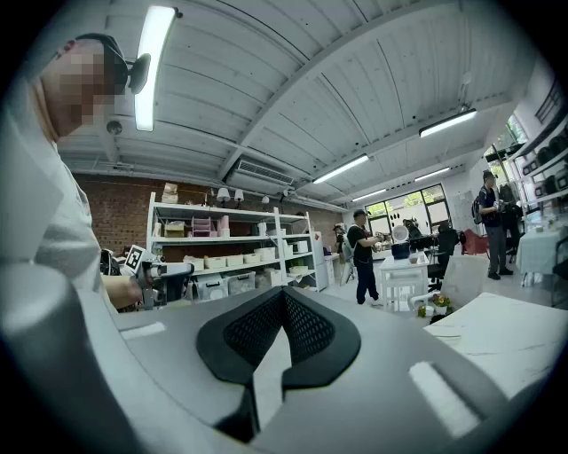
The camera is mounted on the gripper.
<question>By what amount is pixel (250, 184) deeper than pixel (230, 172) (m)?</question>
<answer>Pixel (250, 184) is 0.39 m farther back.</answer>
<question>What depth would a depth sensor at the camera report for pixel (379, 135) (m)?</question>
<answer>Its depth is about 1.91 m.</answer>
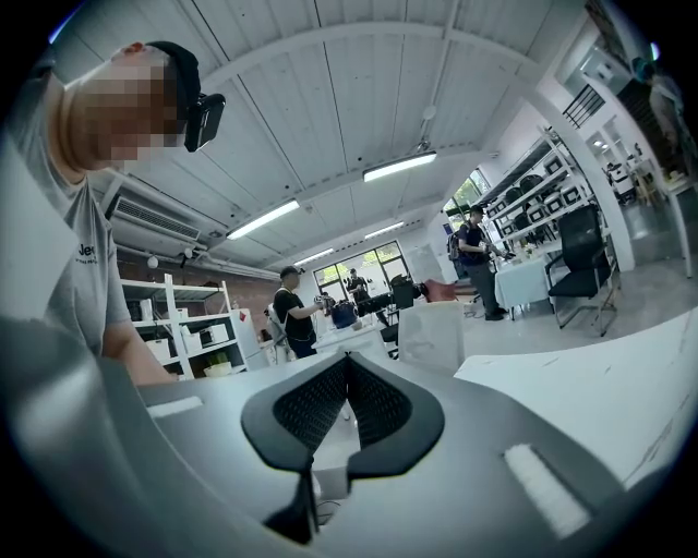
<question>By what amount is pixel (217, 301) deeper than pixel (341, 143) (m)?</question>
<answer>Pixel (217, 301) is 0.89 m farther back.</answer>
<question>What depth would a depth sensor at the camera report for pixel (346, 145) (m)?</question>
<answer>Its depth is about 1.87 m.</answer>
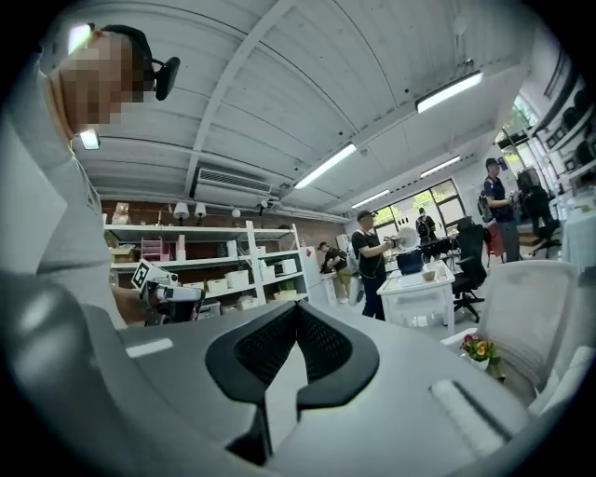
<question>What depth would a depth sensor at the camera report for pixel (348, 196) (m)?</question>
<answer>Its depth is about 4.05 m.</answer>
